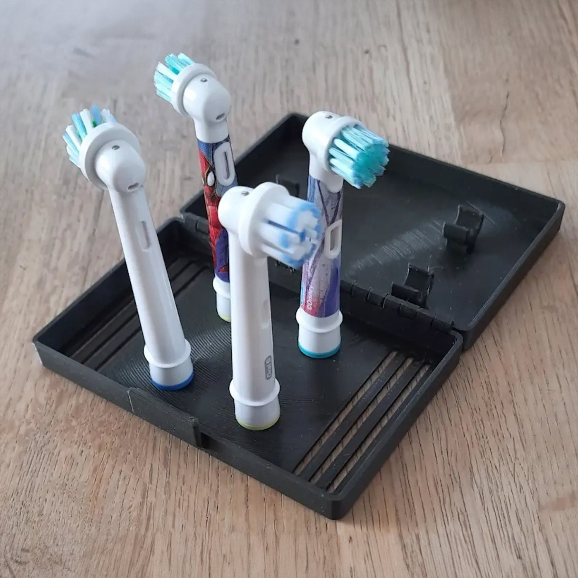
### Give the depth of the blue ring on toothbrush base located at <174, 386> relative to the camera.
roughly 356 mm

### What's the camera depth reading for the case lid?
roughly 412 mm

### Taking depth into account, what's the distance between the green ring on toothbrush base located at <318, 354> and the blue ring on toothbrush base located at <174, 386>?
roughly 43 mm

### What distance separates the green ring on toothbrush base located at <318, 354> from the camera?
roughly 364 mm

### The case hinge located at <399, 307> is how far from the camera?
roughly 365 mm

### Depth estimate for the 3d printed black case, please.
roughly 368 mm

